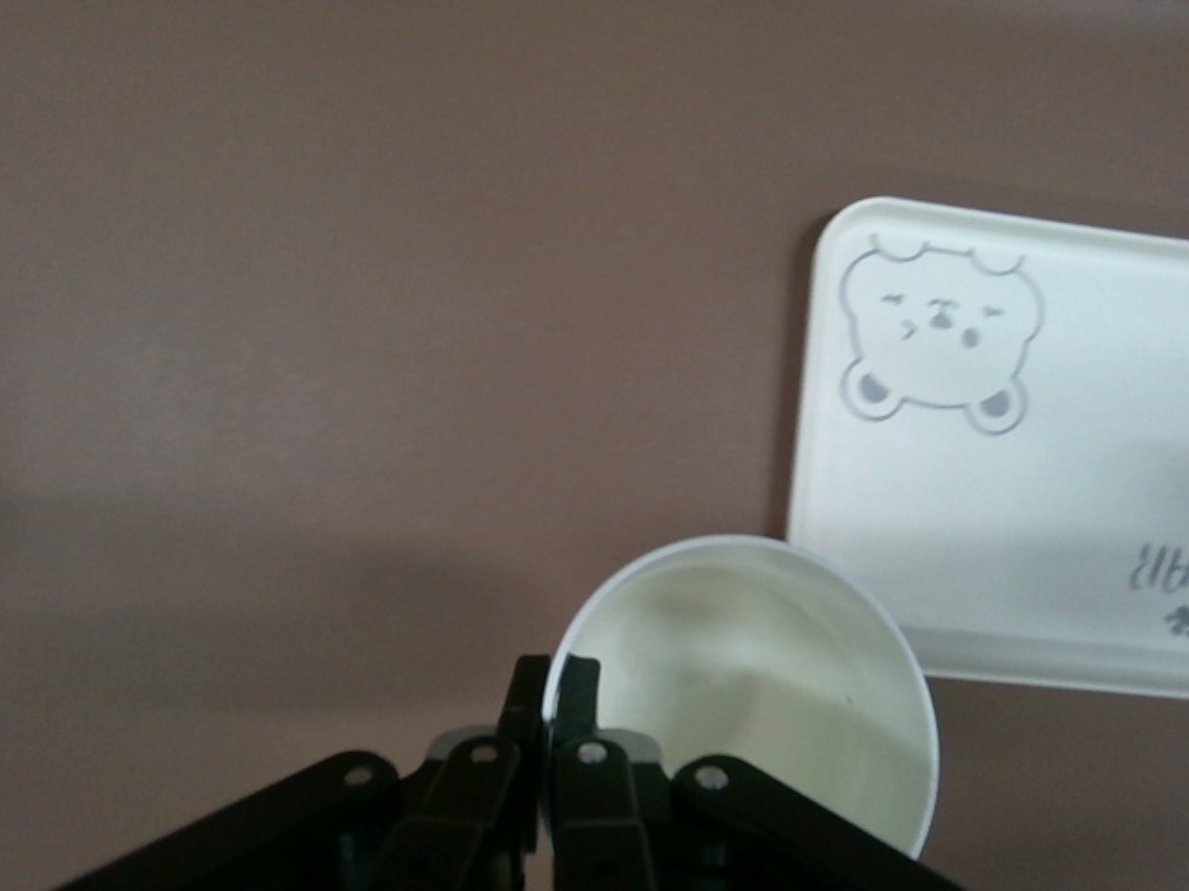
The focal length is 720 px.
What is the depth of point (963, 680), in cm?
34.5
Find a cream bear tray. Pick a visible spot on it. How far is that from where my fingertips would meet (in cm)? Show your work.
Where the fingertips would meet: at (555, 725), depth ≈ 16.4 cm
Cream bear tray: at (993, 463), depth ≈ 34.8 cm
Forward = object depth - fingertip depth = 34.8 - 16.4 = 18.4 cm
Right of the fingertips ≈ 20.1 cm
Down from the fingertips ≈ -5.8 cm
Distance = sqrt(forward^2 + right^2 + down^2) = sqrt(18.4^2 + 20.1^2 + (-5.8)^2) = 27.9 cm
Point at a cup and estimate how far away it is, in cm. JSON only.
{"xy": [736, 645], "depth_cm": 20.8}
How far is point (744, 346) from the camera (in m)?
0.342
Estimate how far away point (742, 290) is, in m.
0.343
